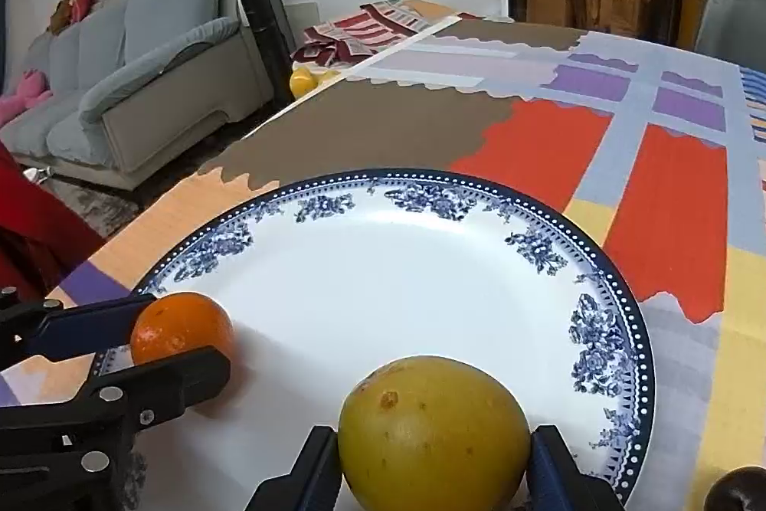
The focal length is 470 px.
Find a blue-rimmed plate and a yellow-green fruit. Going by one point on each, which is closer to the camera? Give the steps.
Blue-rimmed plate: pixel (339, 275), depth ≈ 20.1 cm
Yellow-green fruit: pixel (433, 440), depth ≈ 9.7 cm
Compare the depths: 9.7 < 20.1
Closer: yellow-green fruit
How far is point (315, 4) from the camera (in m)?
1.570
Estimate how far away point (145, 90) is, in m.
1.315
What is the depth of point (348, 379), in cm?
16.6
